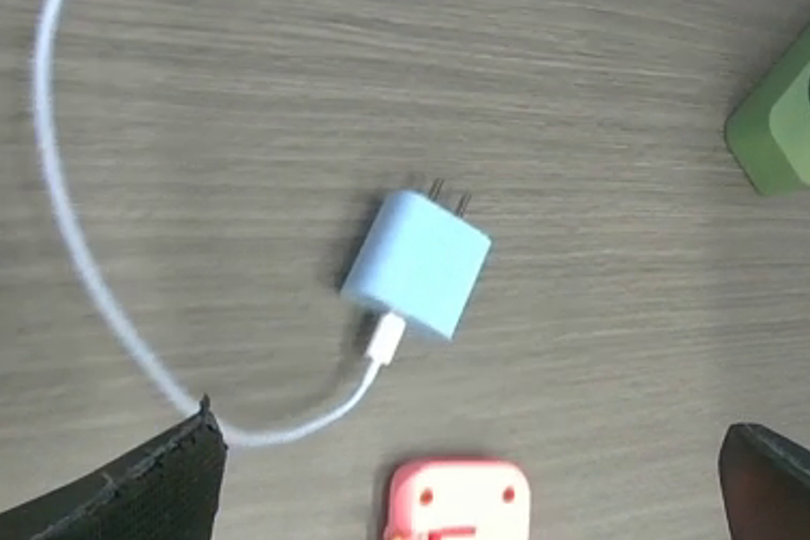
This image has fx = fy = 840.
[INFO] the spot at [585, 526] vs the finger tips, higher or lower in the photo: lower
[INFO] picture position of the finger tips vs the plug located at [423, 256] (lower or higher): lower
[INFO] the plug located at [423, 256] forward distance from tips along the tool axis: 0.135 m
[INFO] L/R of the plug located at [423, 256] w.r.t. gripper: left
